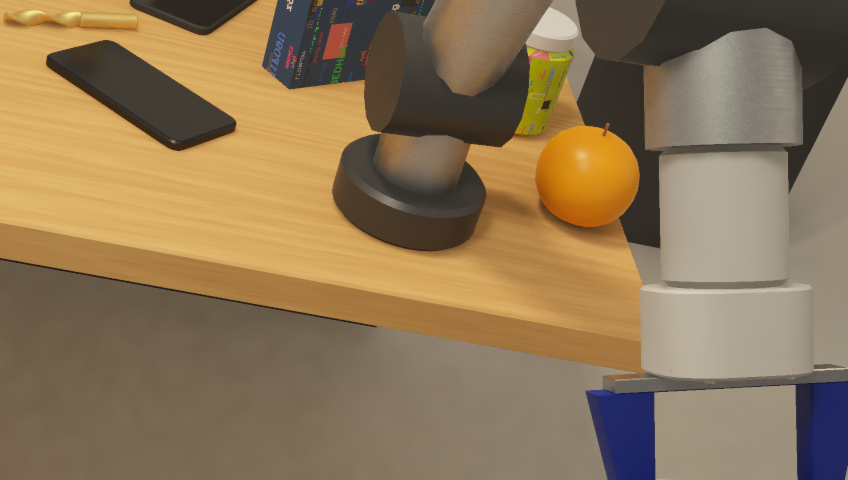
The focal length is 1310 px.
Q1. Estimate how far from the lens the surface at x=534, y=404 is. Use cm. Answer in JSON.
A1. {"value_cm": 192.4}

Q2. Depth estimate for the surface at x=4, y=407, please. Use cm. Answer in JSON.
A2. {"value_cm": 161.8}

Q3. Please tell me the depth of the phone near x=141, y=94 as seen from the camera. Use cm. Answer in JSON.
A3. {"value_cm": 97.0}

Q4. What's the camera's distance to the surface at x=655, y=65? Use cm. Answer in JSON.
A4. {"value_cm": 52.2}

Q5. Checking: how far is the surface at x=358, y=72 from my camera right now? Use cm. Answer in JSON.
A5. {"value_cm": 110.2}

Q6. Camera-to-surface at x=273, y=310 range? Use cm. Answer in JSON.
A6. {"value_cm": 193.5}

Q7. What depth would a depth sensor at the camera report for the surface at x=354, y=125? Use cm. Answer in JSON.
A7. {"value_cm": 104.1}

